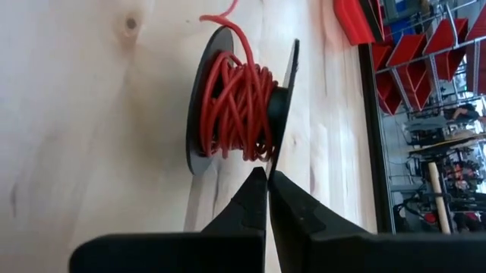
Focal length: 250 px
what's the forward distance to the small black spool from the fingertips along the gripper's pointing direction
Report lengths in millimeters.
12 millimeters

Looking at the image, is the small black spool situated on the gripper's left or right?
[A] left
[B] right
[A]

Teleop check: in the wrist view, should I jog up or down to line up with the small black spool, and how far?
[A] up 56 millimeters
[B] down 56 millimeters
[A]

